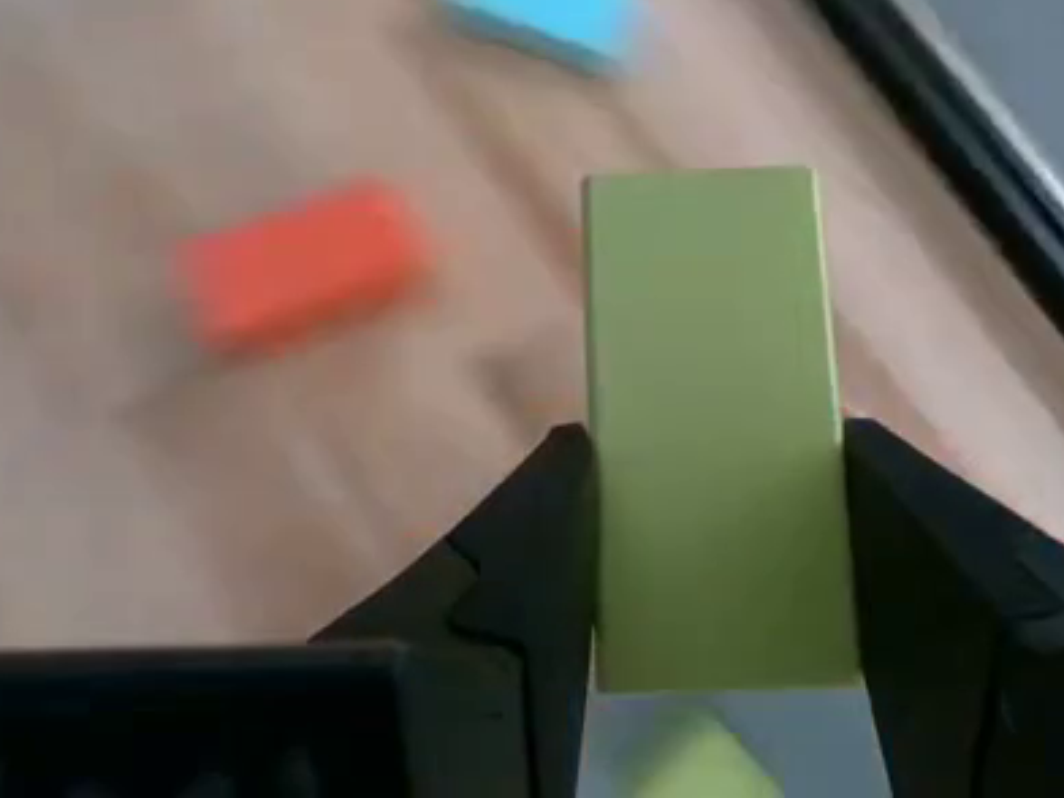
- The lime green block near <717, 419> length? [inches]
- Approx. 2.3 inches
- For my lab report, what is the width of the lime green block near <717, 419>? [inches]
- Approx. 1.1 inches
